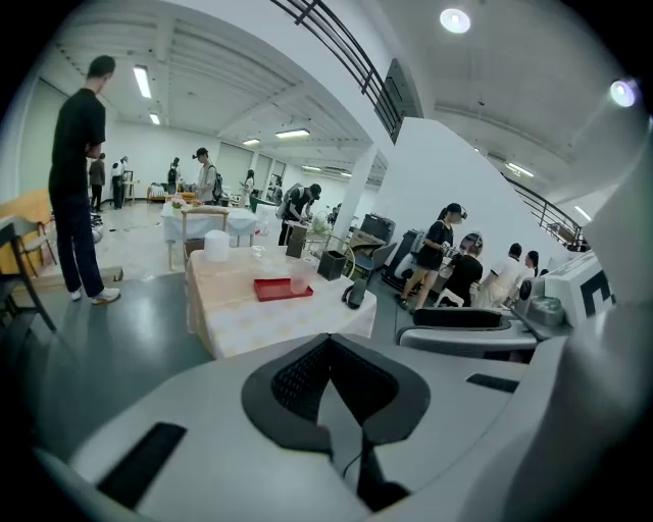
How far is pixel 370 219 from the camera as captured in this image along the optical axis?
9.143 feet

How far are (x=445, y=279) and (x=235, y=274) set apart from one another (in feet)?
10.412

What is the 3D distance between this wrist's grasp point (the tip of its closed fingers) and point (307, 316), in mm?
369

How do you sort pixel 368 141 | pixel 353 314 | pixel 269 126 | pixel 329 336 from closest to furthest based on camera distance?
pixel 329 336 < pixel 353 314 < pixel 368 141 < pixel 269 126

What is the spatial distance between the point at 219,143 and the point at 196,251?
18.432 feet

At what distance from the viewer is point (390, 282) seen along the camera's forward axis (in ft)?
8.512

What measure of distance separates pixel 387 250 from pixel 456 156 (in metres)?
2.794

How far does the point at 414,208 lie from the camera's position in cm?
280.8

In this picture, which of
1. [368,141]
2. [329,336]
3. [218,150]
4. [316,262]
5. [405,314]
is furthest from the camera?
[218,150]

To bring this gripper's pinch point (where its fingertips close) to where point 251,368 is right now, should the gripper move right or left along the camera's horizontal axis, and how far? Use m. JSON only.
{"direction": "left", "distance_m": 0.045}

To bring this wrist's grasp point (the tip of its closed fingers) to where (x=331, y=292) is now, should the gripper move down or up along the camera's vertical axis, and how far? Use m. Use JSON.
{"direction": "down", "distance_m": 0.078}

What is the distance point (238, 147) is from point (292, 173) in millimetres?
2100

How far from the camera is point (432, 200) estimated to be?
2601mm

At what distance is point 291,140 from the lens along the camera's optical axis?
3.908 metres

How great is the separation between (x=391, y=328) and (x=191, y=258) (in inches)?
68.92

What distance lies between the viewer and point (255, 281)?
0.507m

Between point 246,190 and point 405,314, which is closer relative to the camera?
point 405,314

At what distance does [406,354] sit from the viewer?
7.2 centimetres

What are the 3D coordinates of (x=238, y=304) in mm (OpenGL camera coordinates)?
(-257, -128, -399)

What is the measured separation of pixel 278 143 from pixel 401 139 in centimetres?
362.8

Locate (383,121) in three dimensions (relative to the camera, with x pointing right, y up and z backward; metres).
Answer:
(1.188, 2.965, -2.525)

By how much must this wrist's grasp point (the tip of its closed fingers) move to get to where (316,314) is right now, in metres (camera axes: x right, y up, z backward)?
(-0.042, -0.120, -0.362)

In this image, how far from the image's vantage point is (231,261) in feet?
1.930

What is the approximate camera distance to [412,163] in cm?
276.5

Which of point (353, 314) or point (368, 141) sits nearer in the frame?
point (353, 314)

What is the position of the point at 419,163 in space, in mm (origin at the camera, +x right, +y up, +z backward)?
(1963, 2059, -2673)

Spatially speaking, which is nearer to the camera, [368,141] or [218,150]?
[368,141]
